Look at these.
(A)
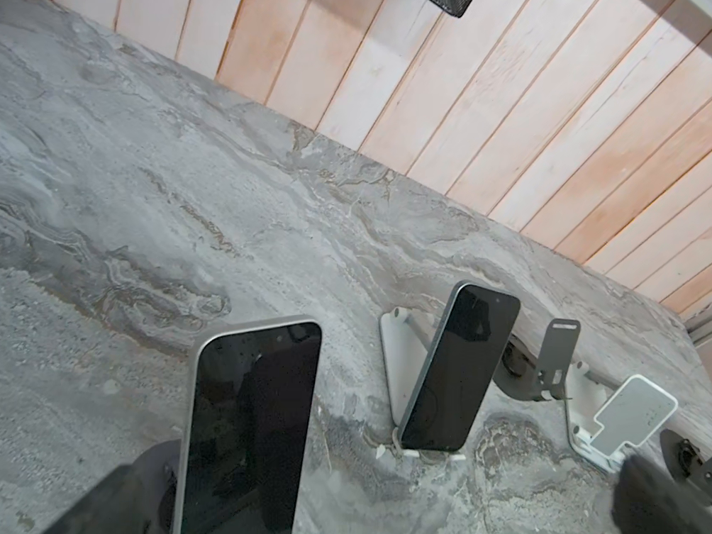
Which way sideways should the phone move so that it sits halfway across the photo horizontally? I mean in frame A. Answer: Left
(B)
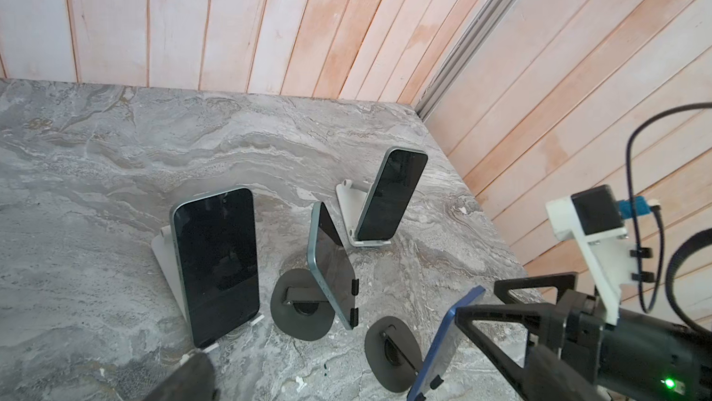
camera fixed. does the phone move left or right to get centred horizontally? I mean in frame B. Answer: Right
